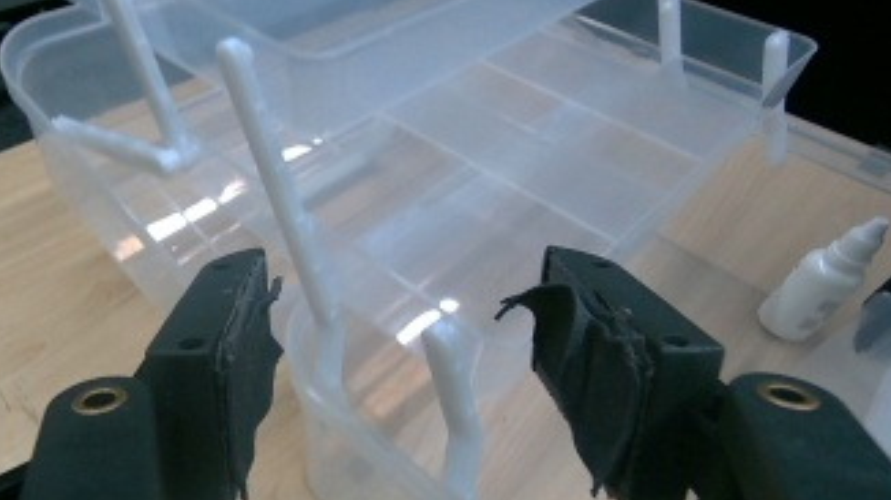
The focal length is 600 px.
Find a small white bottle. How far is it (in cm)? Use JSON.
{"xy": [821, 269], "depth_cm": 32.5}
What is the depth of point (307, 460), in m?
0.266
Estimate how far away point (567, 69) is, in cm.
32.1
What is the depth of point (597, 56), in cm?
33.9
